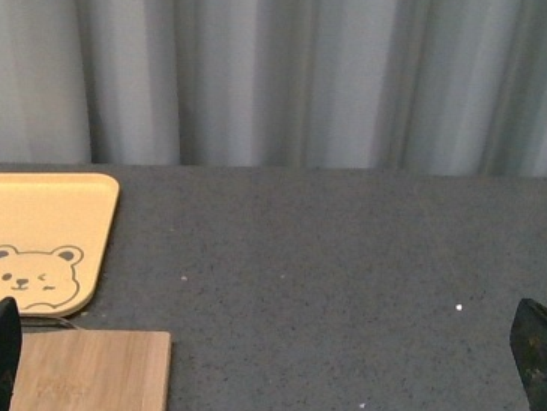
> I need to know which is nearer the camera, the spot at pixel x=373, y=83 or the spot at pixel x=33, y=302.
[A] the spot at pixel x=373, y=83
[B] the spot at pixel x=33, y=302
B
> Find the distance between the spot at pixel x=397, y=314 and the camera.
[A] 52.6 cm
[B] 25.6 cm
A
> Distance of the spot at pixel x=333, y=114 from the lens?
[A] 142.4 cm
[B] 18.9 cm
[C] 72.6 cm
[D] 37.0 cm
C
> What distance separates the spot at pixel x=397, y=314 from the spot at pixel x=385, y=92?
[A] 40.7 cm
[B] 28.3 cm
B
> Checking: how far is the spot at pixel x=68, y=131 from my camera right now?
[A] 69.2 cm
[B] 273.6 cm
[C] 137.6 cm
A
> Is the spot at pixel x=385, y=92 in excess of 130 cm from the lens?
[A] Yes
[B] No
B
